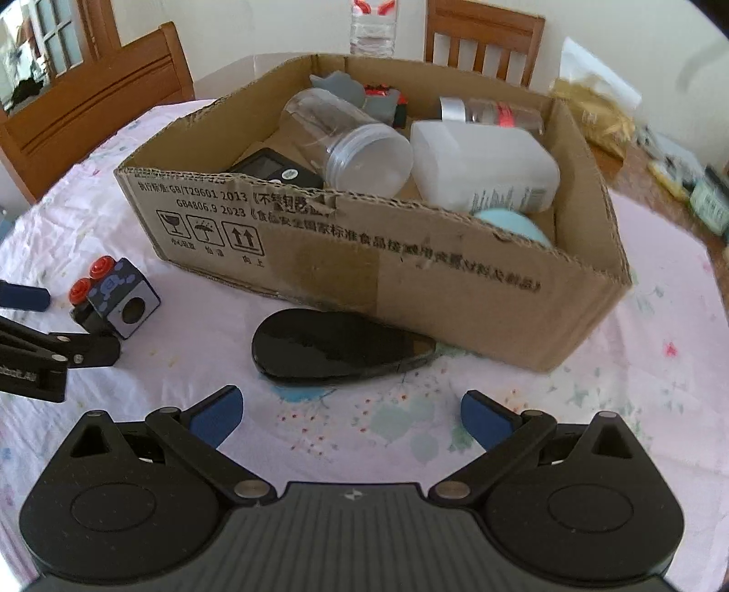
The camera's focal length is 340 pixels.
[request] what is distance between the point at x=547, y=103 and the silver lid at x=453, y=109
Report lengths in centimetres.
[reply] 10.4
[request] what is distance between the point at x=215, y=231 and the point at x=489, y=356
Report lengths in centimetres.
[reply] 14.6
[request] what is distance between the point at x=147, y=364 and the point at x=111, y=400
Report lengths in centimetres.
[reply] 3.1
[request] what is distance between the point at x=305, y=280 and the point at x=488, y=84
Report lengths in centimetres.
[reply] 25.5
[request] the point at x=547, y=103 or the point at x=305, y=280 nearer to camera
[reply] point at x=305, y=280
